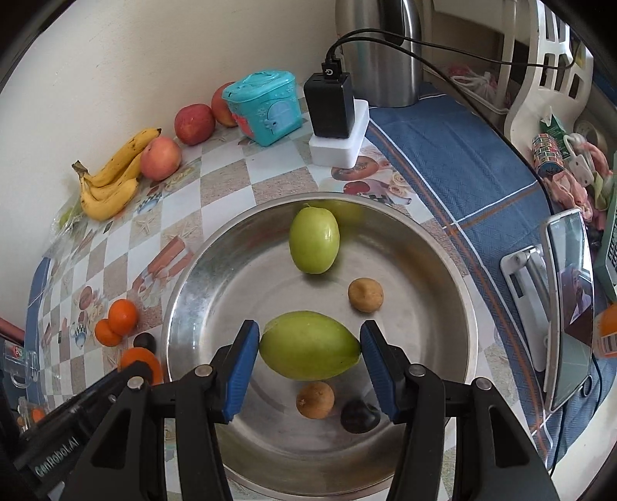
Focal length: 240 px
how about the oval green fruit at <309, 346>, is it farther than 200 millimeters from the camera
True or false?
False
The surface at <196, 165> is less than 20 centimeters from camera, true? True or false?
False
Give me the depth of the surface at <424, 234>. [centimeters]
15.3 centimeters
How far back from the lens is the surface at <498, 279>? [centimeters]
15.6 centimeters
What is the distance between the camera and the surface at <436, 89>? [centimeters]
29.0 centimeters
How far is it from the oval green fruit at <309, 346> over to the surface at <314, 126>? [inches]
8.1 inches
